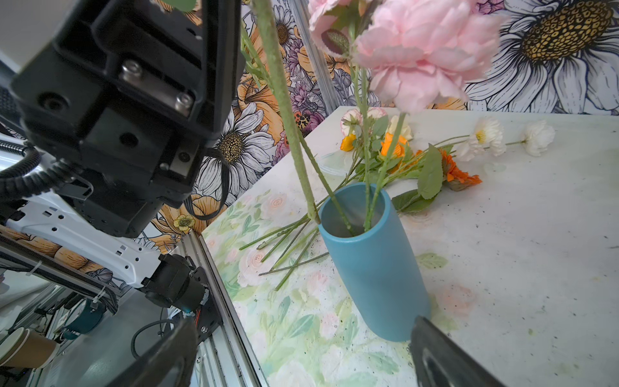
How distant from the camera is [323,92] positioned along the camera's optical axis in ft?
2.913

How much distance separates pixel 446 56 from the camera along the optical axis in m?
0.111

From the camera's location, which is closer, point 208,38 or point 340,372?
point 208,38

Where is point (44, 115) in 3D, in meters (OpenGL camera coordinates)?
(-0.097, 0.032, -0.081)

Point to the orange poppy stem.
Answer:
[287,116]

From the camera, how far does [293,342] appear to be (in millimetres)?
368

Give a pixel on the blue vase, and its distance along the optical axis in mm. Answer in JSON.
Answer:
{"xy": [371, 262], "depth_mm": 192}

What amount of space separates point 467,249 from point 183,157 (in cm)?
40.2

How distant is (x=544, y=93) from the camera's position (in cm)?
43.9

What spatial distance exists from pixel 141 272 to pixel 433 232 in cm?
53.1

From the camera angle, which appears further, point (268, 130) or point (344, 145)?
point (268, 130)

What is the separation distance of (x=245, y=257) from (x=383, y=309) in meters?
0.392

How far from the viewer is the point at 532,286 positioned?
28.0cm

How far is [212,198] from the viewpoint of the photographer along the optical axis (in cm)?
77.8

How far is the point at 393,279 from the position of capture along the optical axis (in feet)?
0.700

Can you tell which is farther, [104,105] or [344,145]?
[344,145]

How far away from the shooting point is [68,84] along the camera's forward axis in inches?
3.32

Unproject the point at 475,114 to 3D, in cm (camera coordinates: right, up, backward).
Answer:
(41.6, 20.5, -52.4)

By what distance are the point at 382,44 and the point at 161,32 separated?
110 mm
